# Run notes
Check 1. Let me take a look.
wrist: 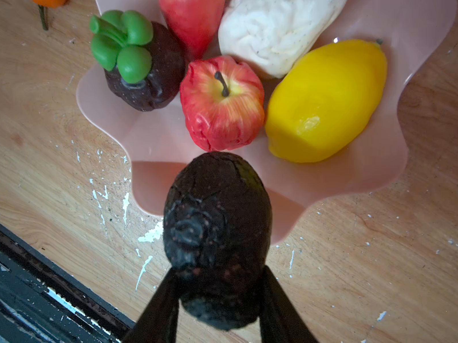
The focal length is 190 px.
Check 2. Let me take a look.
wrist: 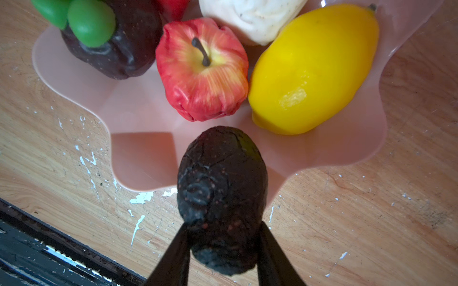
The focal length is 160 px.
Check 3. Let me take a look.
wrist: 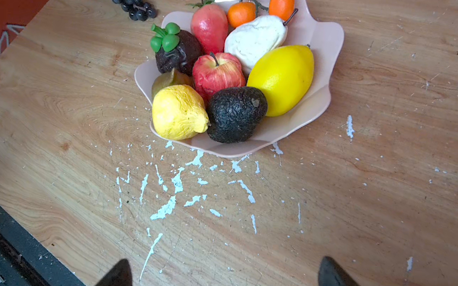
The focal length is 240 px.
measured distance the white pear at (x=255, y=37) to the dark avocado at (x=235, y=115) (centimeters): 11.5
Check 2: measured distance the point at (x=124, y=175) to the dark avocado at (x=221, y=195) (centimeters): 8.9
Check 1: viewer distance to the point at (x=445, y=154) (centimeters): 19.0
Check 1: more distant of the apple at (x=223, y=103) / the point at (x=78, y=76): point at (x=78, y=76)
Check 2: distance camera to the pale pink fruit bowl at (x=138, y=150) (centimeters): 13.6
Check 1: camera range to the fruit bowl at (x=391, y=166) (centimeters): 13.3
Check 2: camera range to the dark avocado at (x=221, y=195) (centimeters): 7.8
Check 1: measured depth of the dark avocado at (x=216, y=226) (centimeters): 7.8
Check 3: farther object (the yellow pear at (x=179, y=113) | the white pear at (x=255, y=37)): white pear
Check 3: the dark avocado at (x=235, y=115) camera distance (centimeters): 22.7
